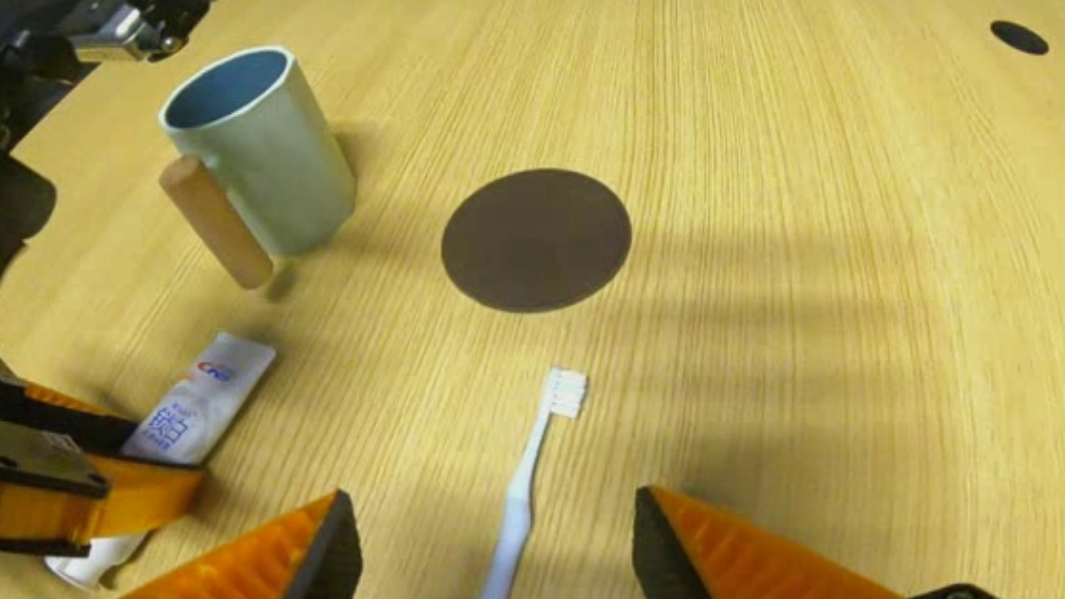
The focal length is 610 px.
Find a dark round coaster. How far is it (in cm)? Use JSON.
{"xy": [541, 226], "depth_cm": 27.3}
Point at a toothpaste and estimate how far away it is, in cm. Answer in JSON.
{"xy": [176, 435], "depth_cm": 22.0}
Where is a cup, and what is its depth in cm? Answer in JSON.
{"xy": [243, 115], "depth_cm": 23.8}
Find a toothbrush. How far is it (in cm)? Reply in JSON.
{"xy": [565, 388], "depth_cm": 21.4}
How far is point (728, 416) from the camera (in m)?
0.19
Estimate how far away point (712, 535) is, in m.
0.11
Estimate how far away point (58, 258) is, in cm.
35.1
